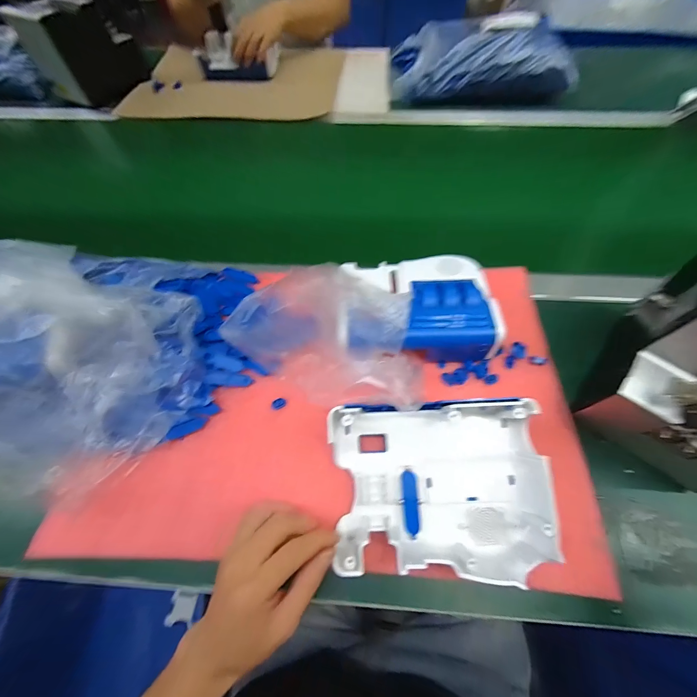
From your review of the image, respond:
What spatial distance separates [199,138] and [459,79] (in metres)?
0.635

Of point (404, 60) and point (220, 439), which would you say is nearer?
point (220, 439)

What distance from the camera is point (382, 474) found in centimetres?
30.3

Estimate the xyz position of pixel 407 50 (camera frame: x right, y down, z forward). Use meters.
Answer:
(0.147, -0.745, 0.786)

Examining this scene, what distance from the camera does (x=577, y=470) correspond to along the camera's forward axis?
1.028 feet

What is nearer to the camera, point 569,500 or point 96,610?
point 569,500

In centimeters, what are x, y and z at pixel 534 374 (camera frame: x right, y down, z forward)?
(21.3, 3.0, 35.8)

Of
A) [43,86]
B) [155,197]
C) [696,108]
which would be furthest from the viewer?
[155,197]

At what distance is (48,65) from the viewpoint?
0.621m

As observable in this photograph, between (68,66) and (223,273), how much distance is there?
0.650 metres

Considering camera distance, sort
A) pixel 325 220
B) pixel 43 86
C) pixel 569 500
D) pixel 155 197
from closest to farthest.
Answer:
1. pixel 569 500
2. pixel 43 86
3. pixel 155 197
4. pixel 325 220

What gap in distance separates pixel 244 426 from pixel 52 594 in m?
0.771

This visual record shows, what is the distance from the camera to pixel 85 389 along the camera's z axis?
31.0cm

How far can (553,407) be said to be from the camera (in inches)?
13.27

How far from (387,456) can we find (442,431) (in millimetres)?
61

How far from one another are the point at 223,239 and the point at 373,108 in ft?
2.106

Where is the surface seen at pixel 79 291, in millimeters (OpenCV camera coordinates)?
(-270, -57, 316)

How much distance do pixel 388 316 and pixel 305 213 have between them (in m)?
0.889

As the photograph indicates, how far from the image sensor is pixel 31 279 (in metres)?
0.291

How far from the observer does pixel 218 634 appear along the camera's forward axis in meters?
0.220

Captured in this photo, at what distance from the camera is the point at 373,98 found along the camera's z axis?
734 mm

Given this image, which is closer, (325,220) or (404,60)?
(404,60)

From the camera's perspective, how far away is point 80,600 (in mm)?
737
